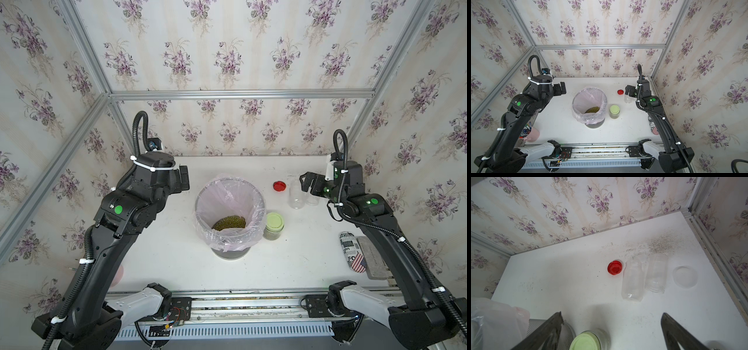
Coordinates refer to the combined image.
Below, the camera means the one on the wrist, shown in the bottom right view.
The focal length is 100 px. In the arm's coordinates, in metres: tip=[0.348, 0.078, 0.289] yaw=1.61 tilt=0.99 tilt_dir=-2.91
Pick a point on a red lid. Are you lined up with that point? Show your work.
Red lid: pixel (614, 267)
Where the gripper would land if lowered straight down: (633, 319)
Offset right in the image ≈ -0.061 m
Offset up in the image ≈ 0.189 m
Image right, in the arm's axes = (cos(yaw), sin(yaw)) = (cos(1.61), sin(1.61)) = (-0.039, 0.999)
Image up, in the arm's axes = (-sin(yaw), cos(yaw)) = (-0.999, -0.039)
Move = offset right × image right + offset up × image up = -0.061 × (-0.039, 0.999) + 0.189 × (-0.999, -0.039) = (-0.186, -0.068) m
Target = tip + move = (0.348, 0.078) + (-0.186, -0.068) = (0.162, 0.010) m
Distance to move = √((-0.186)² + (-0.068)²) = 0.198 m
Lined up (within 0.02 m)? 0.198 ≥ 0.02, so no
